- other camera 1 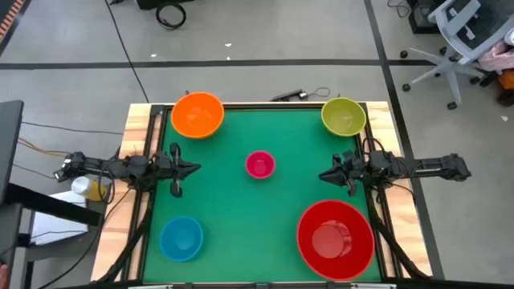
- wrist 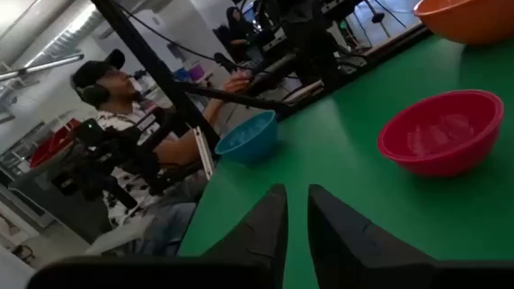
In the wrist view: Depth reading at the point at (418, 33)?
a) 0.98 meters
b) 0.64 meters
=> b
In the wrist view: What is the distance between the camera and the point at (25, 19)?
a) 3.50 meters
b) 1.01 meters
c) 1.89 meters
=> a
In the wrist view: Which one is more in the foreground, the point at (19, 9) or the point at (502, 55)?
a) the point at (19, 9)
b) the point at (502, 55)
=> b
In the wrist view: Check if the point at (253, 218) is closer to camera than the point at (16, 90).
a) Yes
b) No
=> a
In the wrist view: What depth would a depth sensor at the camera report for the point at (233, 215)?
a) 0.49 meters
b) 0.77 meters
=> a
